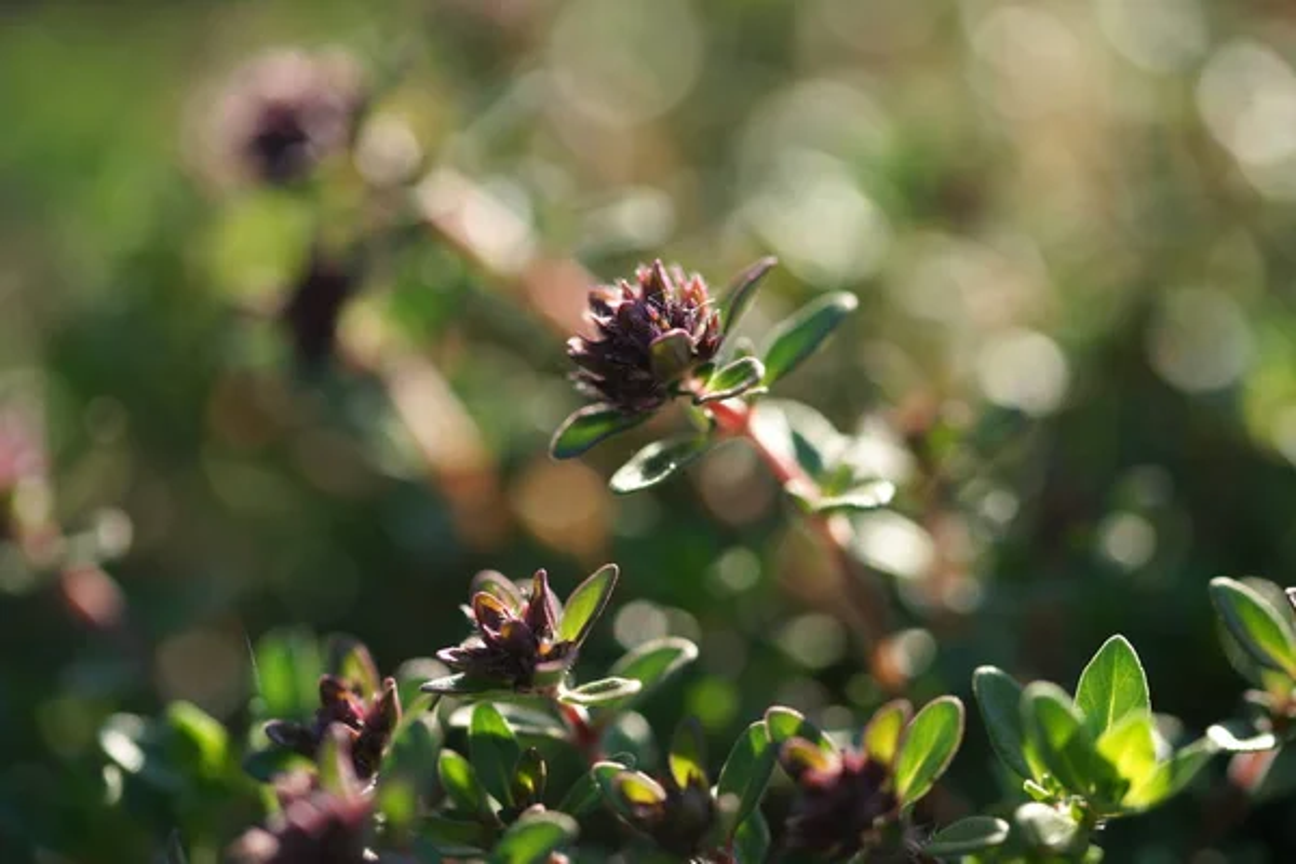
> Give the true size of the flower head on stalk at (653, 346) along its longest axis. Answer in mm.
About 21 mm.
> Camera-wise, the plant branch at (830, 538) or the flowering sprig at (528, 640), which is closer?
The flowering sprig.
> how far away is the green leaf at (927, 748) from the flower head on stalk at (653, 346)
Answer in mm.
About 33 mm.
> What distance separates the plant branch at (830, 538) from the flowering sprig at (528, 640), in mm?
About 33 mm.
